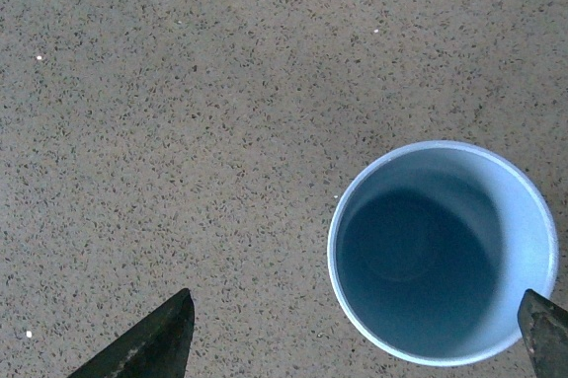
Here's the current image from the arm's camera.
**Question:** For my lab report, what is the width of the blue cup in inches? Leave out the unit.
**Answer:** 3.0

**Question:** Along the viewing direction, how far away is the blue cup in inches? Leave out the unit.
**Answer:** 9.3

